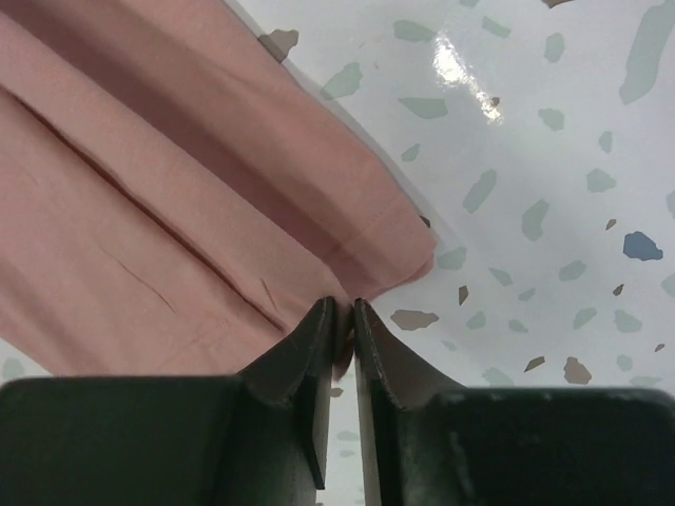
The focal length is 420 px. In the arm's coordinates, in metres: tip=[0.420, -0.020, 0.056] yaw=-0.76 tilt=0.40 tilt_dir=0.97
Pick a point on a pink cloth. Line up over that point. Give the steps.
Pink cloth: pixel (186, 200)
Going straight down, the gripper lands at: (349, 258)
Error right in the image ≈ -0.069 m
Error up in the image ≈ 0.026 m
Image right, in the arm's axes = (cos(yaw), sin(yaw)) = (cos(-0.76), sin(-0.76)) = (0.725, -0.689)
Image up, in the arm's axes = (-sin(yaw), cos(yaw)) = (0.689, 0.725)
Move = error right × image right + error up × image up = -0.069 × (0.725, -0.689) + 0.026 × (0.689, 0.725) = (-0.032, 0.066) m
New position = tip + move = (0.420, -0.020) + (-0.032, 0.066) = (0.388, 0.046) m
Length of the move = √((-0.032)² + 0.066²) = 0.073 m
Lined up before moving (within 0.02 m)? 0.073 ≥ 0.02, so no
